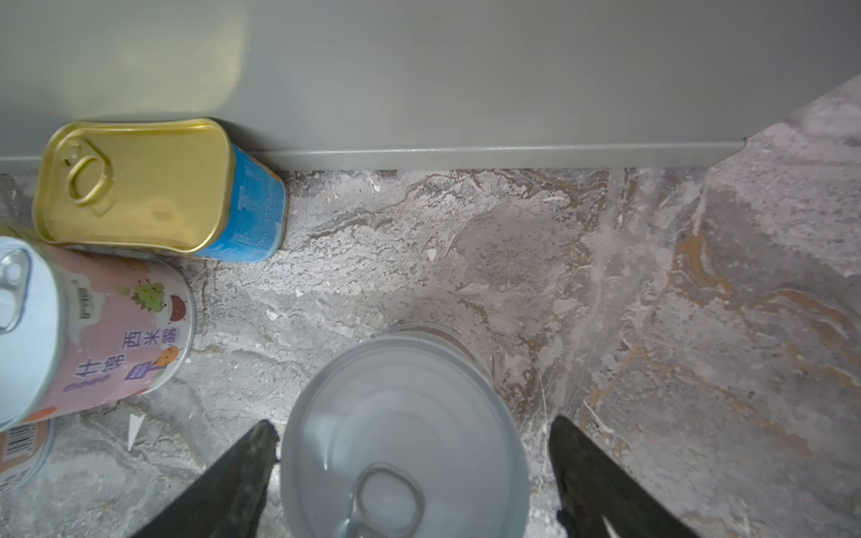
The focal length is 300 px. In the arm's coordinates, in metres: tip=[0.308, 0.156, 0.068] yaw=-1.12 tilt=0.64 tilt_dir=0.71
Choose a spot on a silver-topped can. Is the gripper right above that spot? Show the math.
Silver-topped can: pixel (400, 433)
Going straight down, the gripper lands at: (406, 435)
Error right in the image ≈ -0.001 m
Error up in the image ≈ 0.002 m
Image right, in the arm's axes = (cos(yaw), sin(yaw)) = (cos(-1.12), sin(-1.12)) = (0.436, -0.900)
Image up, in the arm's axes = (-sin(yaw), cos(yaw)) = (0.900, 0.436)
Move = error right × image right + error up × image up = -0.001 × (0.436, -0.900) + 0.002 × (0.900, 0.436) = (0.001, 0.002) m
New position = tip + move = (0.308, 0.156) + (0.001, 0.002) = (0.309, 0.158) m
Distance to move = √(0.001² + 0.002²) = 0.002 m
Lined up (within 0.02 m)? 0.002 < 0.02, so yes
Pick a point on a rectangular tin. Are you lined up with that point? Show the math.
Rectangular tin: pixel (135, 186)
Going straight down, the gripper lands at: (406, 435)
Error right in the image ≈ -0.124 m
Error up in the image ≈ 0.089 m
Image right, in the arm's axes = (cos(yaw), sin(yaw)) = (cos(-1.12), sin(-1.12)) = (0.436, -0.900)
Image up, in the arm's axes = (-sin(yaw), cos(yaw)) = (0.900, 0.436)
Move = error right × image right + error up × image up = -0.124 × (0.436, -0.900) + 0.089 × (0.900, 0.436) = (0.026, 0.150) m
New position = tip + move = (0.308, 0.156) + (0.026, 0.150) = (0.334, 0.306) m
Distance to move = √(0.026² + 0.150²) = 0.152 m
Lined up (within 0.02 m)? 0.152 ≥ 0.02, so no
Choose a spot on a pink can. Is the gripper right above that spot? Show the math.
Pink can: pixel (117, 344)
Going straight down, the gripper lands at: (406, 435)
Error right in the image ≈ -0.134 m
Error up in the image ≈ 0.023 m
Image right, in the arm's axes = (cos(yaw), sin(yaw)) = (cos(-1.12), sin(-1.12)) = (0.436, -0.900)
Image up, in the arm's axes = (-sin(yaw), cos(yaw)) = (0.900, 0.436)
Move = error right × image right + error up × image up = -0.134 × (0.436, -0.900) + 0.023 × (0.900, 0.436) = (-0.038, 0.131) m
New position = tip + move = (0.308, 0.156) + (-0.038, 0.131) = (0.270, 0.287) m
Distance to move = √((-0.038)² + 0.131²) = 0.136 m
Lined up (within 0.02 m)? 0.136 ≥ 0.02, so no
